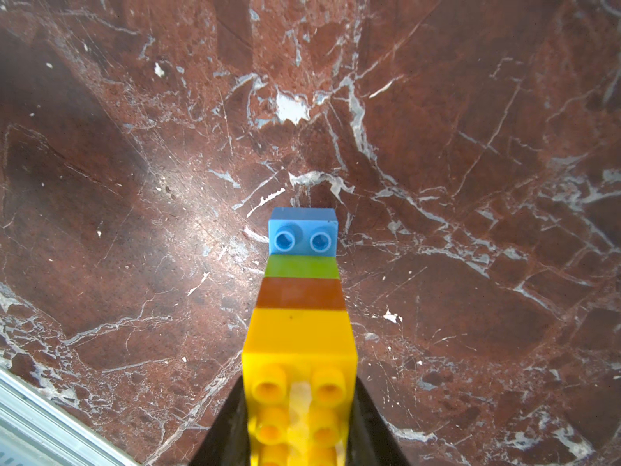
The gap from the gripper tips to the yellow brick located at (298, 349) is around 0.028 m.
